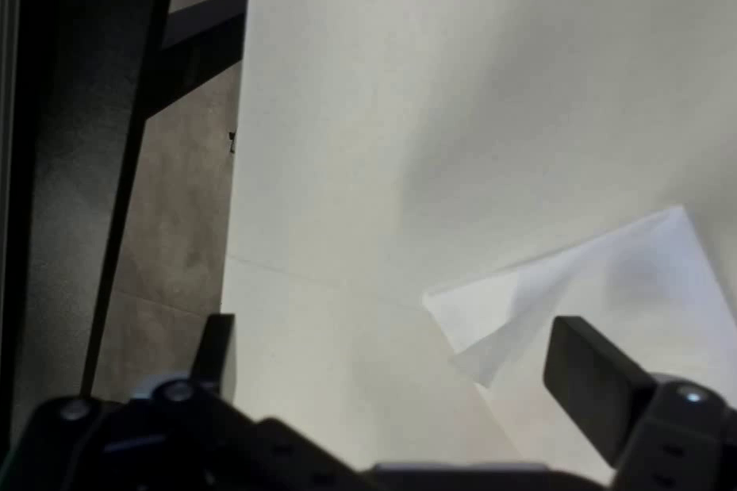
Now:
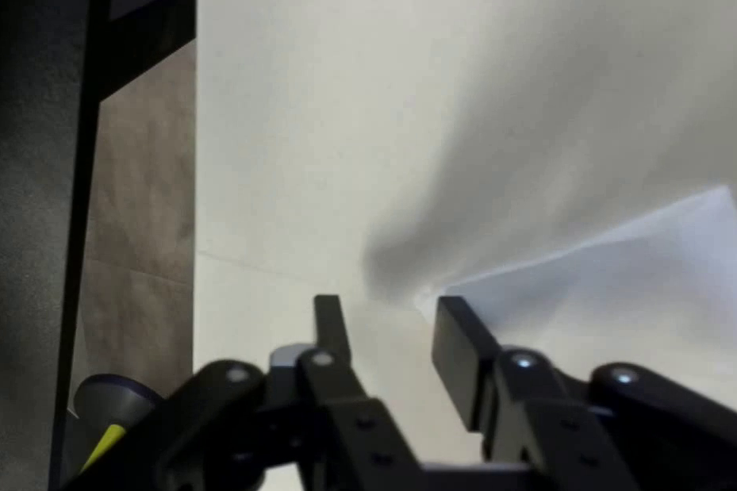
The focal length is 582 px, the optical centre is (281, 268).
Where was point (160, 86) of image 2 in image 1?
[175, 120]
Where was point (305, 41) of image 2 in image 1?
[332, 80]
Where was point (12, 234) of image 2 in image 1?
[55, 242]
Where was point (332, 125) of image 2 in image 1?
[352, 149]
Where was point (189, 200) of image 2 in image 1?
[197, 230]
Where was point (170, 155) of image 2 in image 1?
[182, 187]
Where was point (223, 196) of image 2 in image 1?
[255, 207]
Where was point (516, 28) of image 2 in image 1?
[503, 74]
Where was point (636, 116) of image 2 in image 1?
[600, 147]
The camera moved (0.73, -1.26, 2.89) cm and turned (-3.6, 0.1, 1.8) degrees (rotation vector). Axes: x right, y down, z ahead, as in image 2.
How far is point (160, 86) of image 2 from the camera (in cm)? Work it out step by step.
Match in image 1: (175, 120)
Lens distortion: small
Without the rotation = (175, 120) rotated by (3.6, -0.1, -1.8) degrees = (167, 84)
Disparity in x = 167 - 160 = 7 px, too small to triangulate
Estimated depth ~ 118.6 cm
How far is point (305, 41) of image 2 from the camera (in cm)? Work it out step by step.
Match in image 1: (332, 80)
Lens distortion: small
Without the rotation = (332, 80) rotated by (3.6, -0.1, -1.8) degrees = (325, 37)
Disparity in x = 325 - 305 = 20 px
Pixels from centre = 325 - 281 = 44 px
Depth = (focal length * move right - pixels from centre * move ahead) / disparity = (582 * 0.73 - 44 * 2.89) / 20 = (424.86 - 127.16) / 20 = 297.7 / 20 = 14.9 cm
